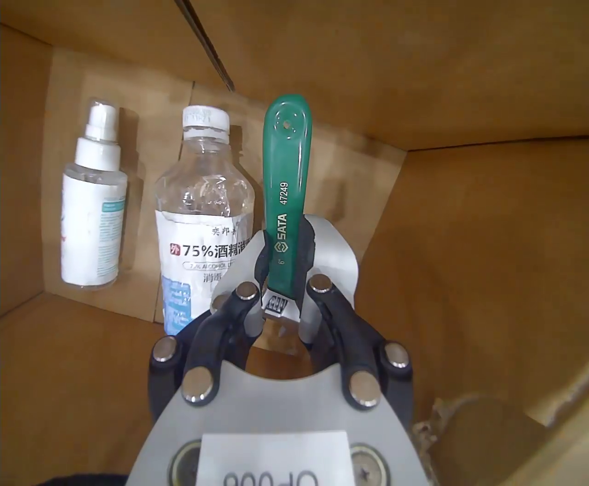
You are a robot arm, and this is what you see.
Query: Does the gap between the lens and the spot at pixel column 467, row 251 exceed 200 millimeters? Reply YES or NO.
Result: NO.
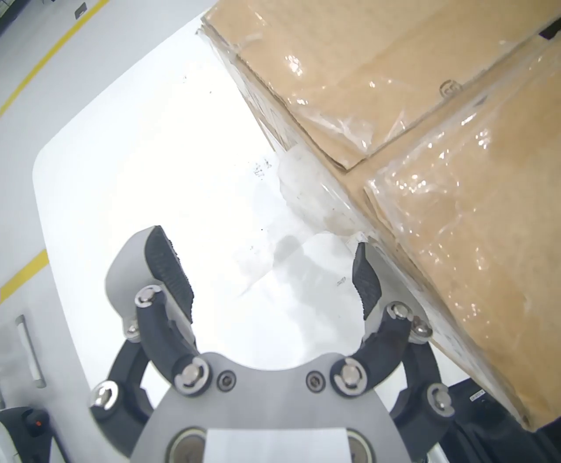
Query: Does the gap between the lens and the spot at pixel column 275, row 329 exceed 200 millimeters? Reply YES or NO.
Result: YES.
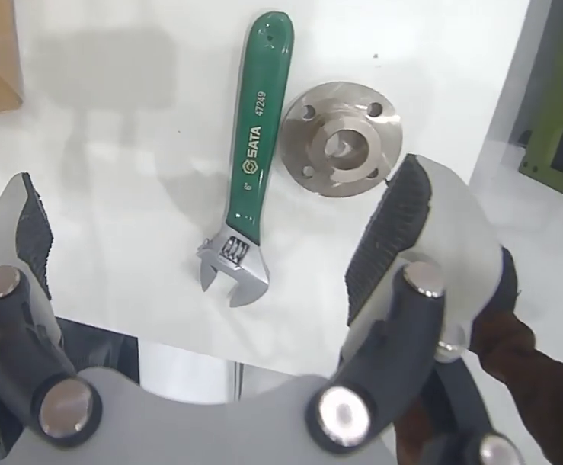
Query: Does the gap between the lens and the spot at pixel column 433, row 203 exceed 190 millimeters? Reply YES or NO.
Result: NO.
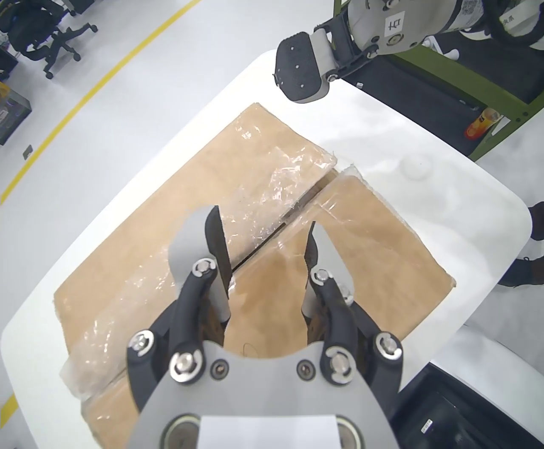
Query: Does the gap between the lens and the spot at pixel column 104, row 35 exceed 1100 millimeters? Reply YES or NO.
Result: YES.
